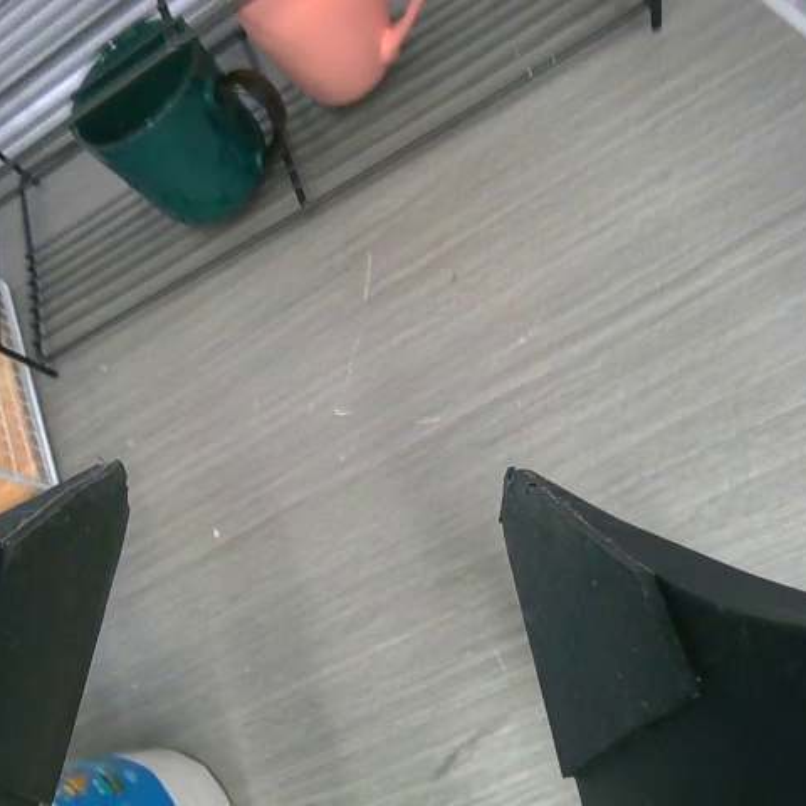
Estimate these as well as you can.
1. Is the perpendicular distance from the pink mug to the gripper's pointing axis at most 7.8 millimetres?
No.
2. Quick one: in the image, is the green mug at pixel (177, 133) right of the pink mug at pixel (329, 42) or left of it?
Left.
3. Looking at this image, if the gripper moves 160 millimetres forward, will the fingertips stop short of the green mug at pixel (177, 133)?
Yes.
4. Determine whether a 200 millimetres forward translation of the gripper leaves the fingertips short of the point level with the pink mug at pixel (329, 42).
Yes.
